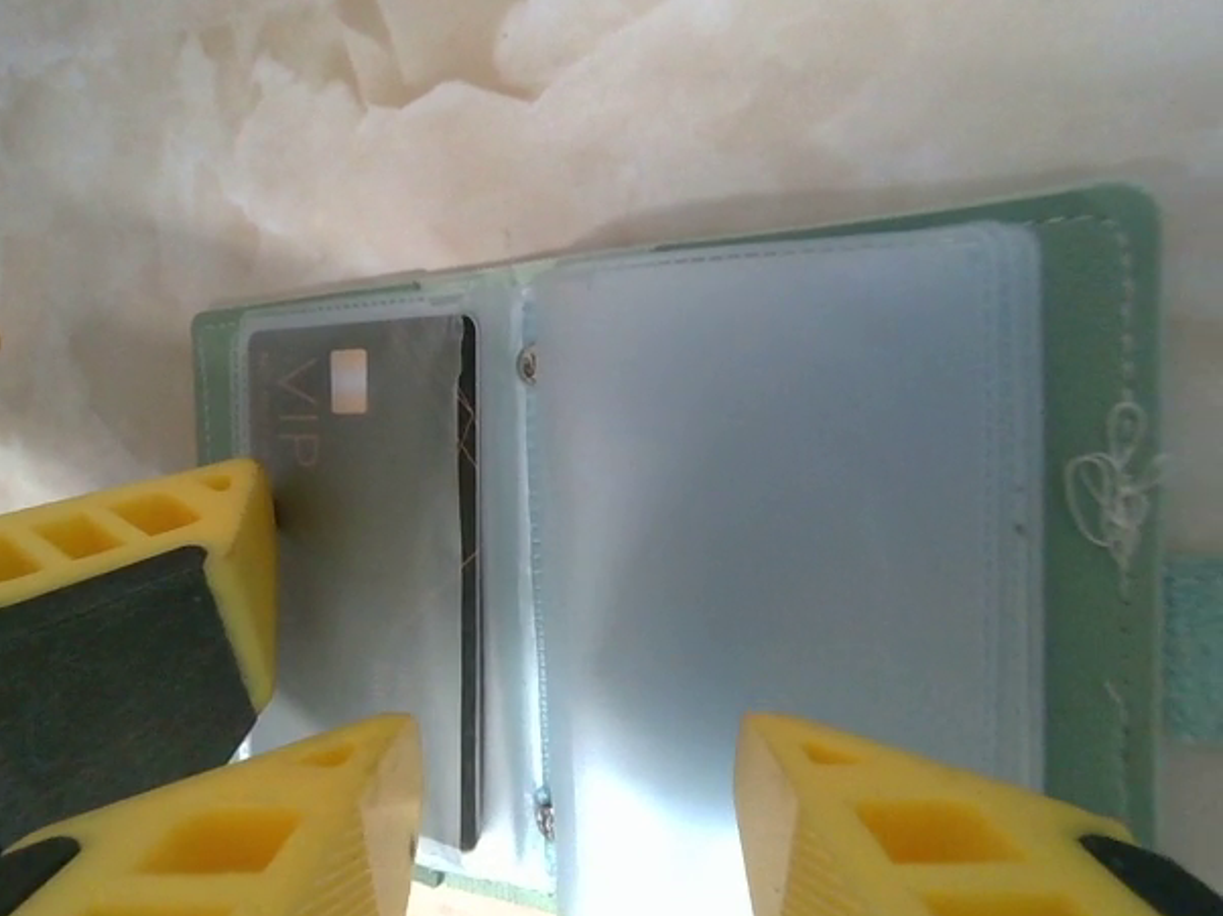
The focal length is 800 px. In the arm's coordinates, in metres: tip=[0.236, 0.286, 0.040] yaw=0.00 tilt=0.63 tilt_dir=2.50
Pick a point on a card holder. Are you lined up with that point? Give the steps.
Card holder: at (1081, 362)
Where the gripper would land, going straight down: (660, 687)
Gap right in the image ≈ 0.049 m
Gap up in the image ≈ 0.045 m
Image right, in the arm's axes = (cos(yaw), sin(yaw)) = (cos(0.00), sin(0.00)) = (1.000, 0.000)
Image up, in the arm's axes = (-sin(yaw), cos(yaw)) = (0.000, 1.000)
Move = gap right × image right + gap up × image up = 0.049 × (1.000, 0.000) + 0.045 × (0.000, 1.000) = (0.049, 0.045) m
Target = tip + move = (0.236, 0.286) + (0.049, 0.045) = (0.285, 0.331) m
Distance to move = √(0.049² + 0.045²) = 0.067 m
Lined up (within 0.02 m)? 0.067 ≥ 0.02, so no
